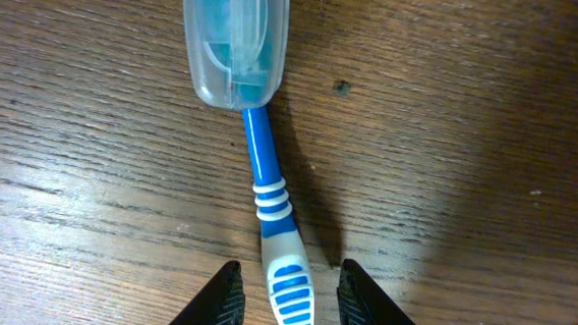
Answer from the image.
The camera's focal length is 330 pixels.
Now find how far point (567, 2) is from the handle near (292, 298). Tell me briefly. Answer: Somewhere around 9.6 cm.
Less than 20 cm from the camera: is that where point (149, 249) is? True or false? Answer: True
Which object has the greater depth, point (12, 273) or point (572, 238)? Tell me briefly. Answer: Point (12, 273) is farther.
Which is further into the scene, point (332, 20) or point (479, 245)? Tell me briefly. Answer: Point (479, 245) is the farther one.
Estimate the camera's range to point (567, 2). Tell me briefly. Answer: Roughly 6.9 cm.
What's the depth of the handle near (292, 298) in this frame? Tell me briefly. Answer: About 9.3 cm from the camera.
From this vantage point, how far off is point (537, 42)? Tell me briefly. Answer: Somewhere near 7.2 cm.
